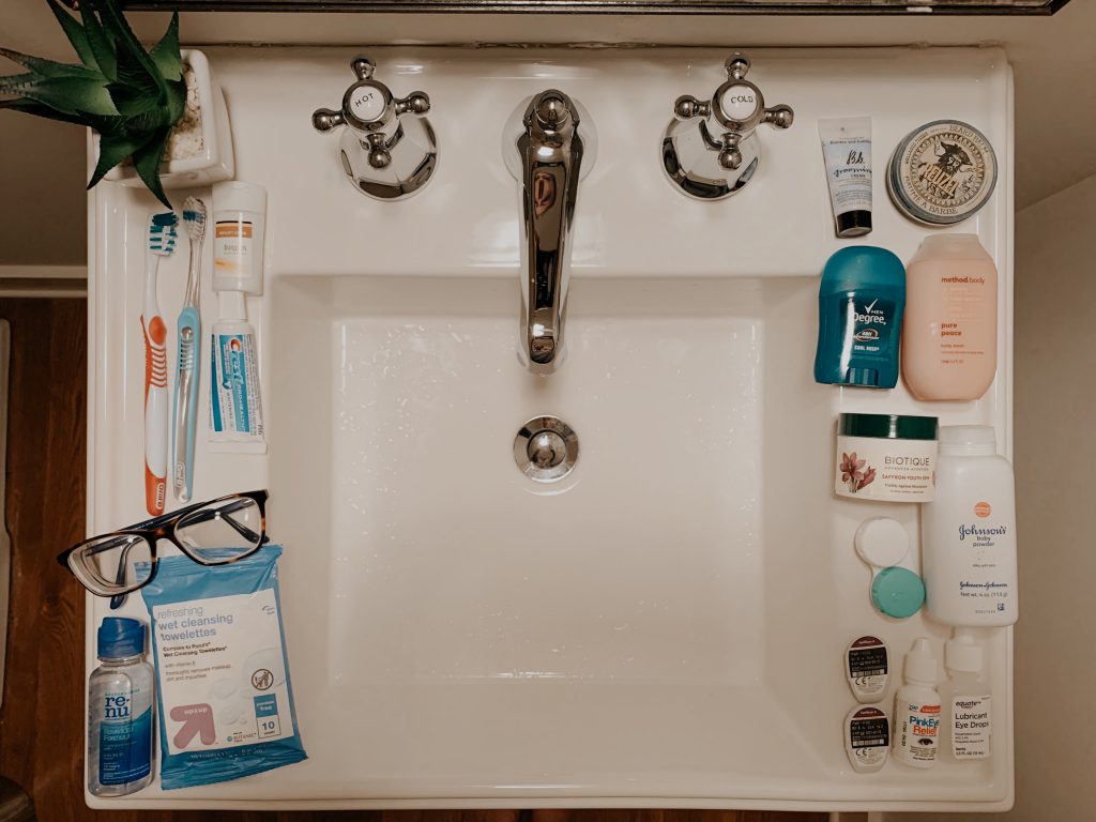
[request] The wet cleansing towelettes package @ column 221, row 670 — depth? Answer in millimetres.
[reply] Depth: 463 mm.
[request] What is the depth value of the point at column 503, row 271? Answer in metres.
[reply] About 0.490 m.
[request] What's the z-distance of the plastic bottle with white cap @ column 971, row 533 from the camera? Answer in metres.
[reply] That's 0.458 m.
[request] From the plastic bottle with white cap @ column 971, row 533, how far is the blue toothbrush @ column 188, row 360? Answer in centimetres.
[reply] Approximately 49.9 cm.
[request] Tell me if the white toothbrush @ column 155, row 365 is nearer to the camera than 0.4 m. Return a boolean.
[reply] False
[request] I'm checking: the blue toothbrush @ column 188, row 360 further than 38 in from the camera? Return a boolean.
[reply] False
